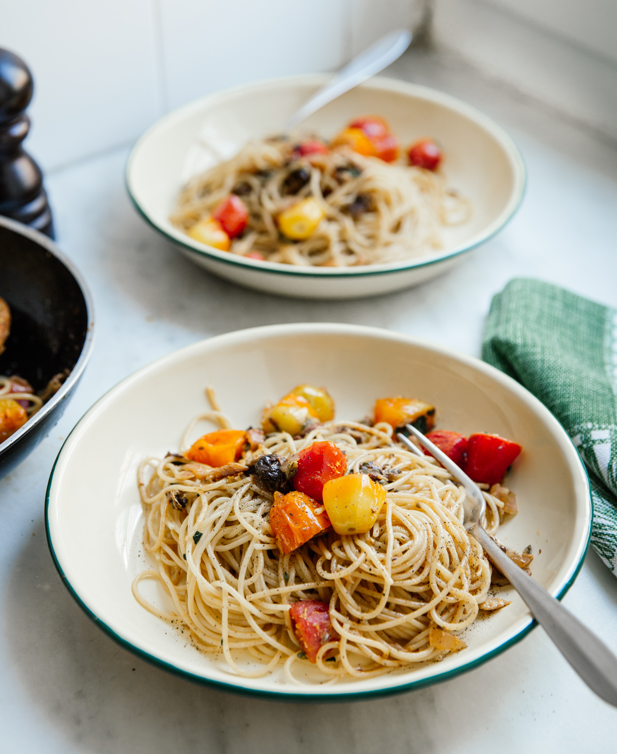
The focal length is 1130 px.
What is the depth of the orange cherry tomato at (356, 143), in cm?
58.9
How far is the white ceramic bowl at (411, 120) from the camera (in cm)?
58.1
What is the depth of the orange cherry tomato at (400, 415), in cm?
41.8
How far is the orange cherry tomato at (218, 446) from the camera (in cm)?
39.9
